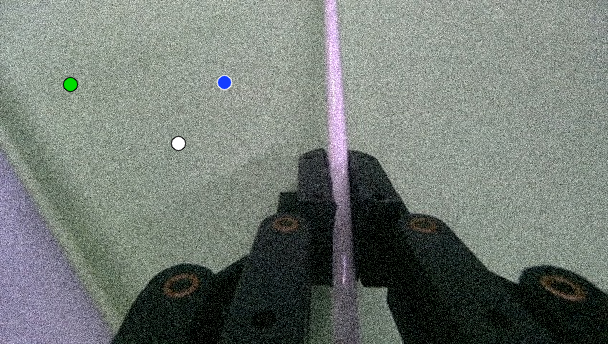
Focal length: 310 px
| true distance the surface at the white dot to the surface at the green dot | 3.9 centimeters |
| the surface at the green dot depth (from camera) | 10.1 centimeters |
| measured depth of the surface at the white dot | 10.5 centimeters |
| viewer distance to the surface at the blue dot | 11.6 centimeters |
